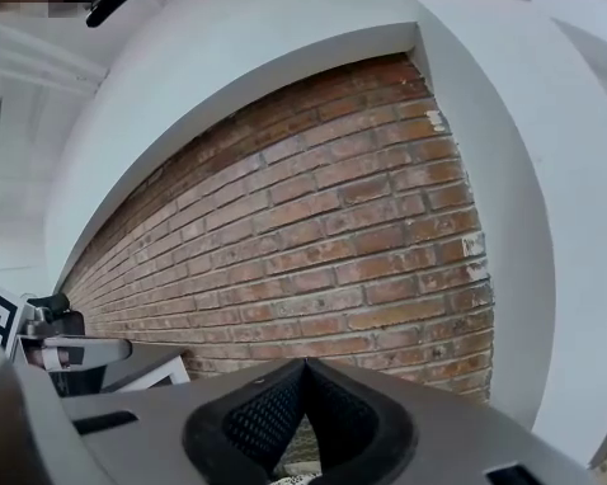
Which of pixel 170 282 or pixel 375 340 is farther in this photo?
pixel 170 282

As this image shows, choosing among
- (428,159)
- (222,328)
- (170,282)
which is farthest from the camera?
(170,282)

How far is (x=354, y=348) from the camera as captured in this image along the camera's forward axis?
0.426 m

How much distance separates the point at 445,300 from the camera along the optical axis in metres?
0.366

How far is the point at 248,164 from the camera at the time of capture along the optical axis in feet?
1.765

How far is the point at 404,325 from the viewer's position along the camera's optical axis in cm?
39.4

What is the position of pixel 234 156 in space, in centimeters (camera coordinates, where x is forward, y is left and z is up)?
(55.6, 21.1, 26.6)

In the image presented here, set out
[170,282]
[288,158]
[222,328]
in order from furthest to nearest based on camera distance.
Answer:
1. [170,282]
2. [222,328]
3. [288,158]

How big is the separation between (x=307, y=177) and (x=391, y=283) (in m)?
0.331

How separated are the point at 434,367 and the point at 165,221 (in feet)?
3.266

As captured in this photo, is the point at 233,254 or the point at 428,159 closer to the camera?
the point at 428,159

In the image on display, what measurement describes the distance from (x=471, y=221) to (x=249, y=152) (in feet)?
1.997

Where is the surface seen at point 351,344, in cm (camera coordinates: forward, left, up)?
(43.0, -12.0, -25.6)

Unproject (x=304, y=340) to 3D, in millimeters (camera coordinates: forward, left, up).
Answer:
(472, -1, -264)

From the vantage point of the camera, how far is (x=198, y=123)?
0.504 metres

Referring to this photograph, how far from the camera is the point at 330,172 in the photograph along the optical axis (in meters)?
0.462

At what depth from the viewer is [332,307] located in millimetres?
449

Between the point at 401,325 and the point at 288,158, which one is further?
the point at 288,158

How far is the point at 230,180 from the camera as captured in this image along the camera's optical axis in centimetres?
55.7

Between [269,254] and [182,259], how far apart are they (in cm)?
36.0

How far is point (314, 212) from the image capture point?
0.471m

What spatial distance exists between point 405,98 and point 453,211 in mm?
315

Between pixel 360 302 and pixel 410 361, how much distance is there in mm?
204
